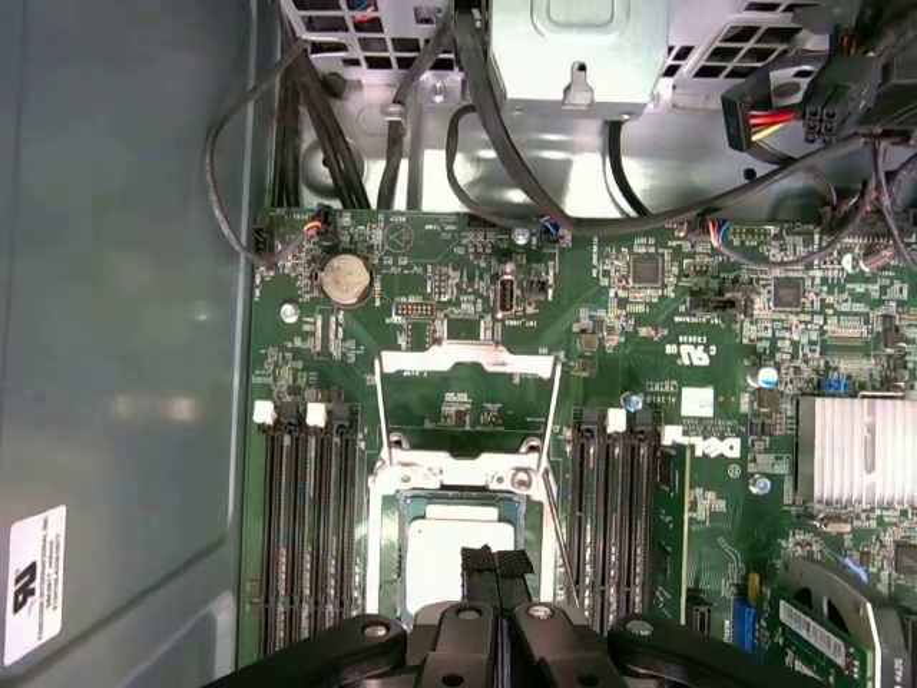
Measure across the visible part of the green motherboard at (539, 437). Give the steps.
Physical span ≈ 22.5 cm
Opposite edges: (248, 437), (800, 437)
Span in the image = 800 - 248 = 552 px
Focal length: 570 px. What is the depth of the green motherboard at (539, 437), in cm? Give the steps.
Depth = focal length × physical span / span in the image = 570 × 22.5 / 552 = 23.2 cm
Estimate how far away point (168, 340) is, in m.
0.177
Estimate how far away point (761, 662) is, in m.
0.093
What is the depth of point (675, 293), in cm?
23.2
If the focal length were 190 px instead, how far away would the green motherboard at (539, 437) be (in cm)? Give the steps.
Depth = focal length × physical span / span in the image = 190 × 22.5 / 552 = 7.7 cm
